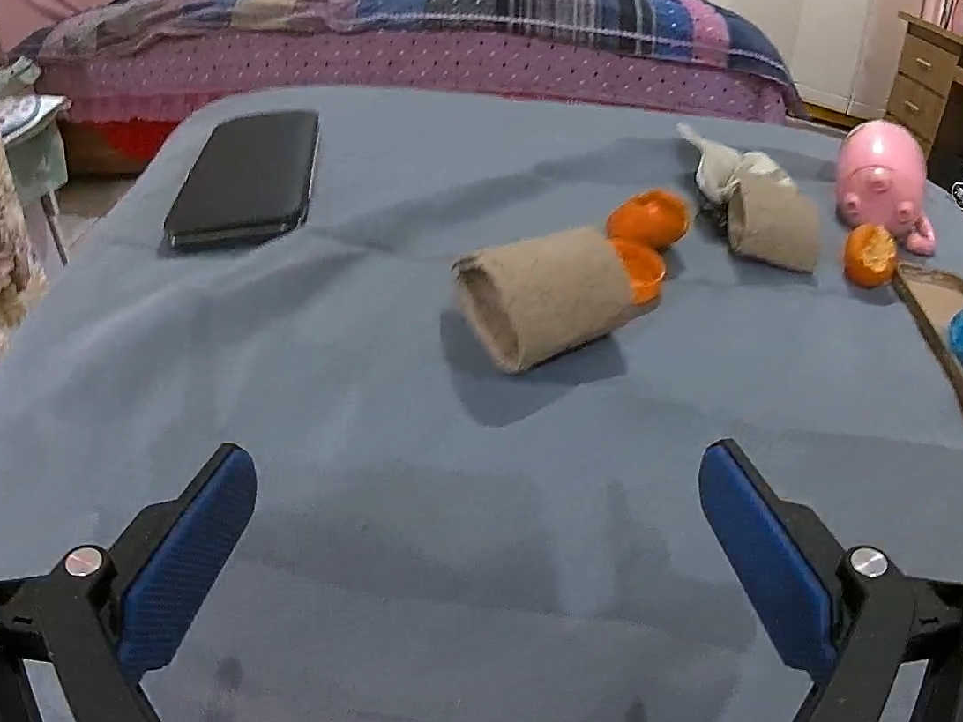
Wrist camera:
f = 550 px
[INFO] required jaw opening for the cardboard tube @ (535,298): 45 mm
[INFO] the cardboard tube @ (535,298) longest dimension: 65 mm
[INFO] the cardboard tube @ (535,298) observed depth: 190 mm
